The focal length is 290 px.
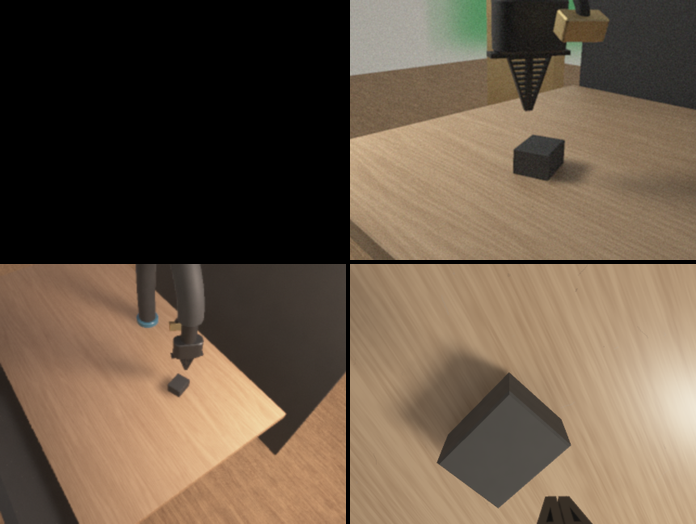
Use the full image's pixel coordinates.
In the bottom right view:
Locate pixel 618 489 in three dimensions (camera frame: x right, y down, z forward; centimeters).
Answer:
(7.3, 7.2, 22.7)

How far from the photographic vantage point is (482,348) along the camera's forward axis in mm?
183

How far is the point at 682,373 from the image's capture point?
195 mm

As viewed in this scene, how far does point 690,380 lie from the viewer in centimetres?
19.7

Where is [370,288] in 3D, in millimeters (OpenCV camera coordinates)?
(-90, -62, 167)

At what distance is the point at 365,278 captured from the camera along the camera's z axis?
0.541ft

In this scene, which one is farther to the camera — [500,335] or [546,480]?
[546,480]

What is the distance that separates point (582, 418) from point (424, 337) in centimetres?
11.7

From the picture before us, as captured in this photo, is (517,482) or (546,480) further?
(546,480)

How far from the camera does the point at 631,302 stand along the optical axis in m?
0.177

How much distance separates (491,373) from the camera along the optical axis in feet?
0.621

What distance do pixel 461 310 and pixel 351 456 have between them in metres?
0.133

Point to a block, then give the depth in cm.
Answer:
(503, 442), 16.7 cm

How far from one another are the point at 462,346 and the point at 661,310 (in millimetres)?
124

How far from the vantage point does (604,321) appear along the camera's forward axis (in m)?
0.181

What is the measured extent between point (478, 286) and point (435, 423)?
95mm

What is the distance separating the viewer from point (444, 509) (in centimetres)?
22.8
